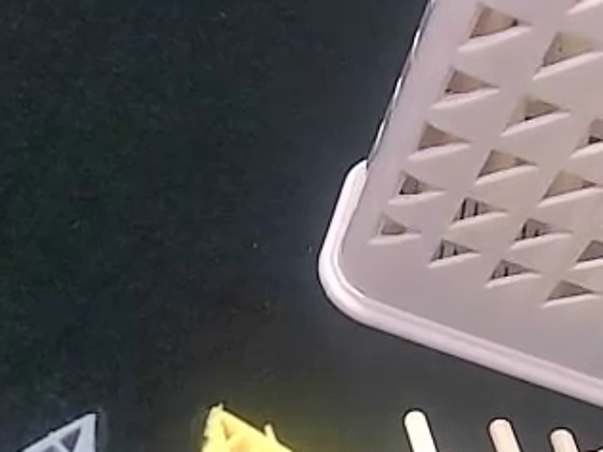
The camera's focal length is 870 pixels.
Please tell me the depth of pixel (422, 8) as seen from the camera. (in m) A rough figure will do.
about 0.37 meters
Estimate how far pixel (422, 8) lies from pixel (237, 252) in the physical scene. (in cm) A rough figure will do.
about 16 centimeters
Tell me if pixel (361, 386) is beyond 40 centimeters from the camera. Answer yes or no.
no
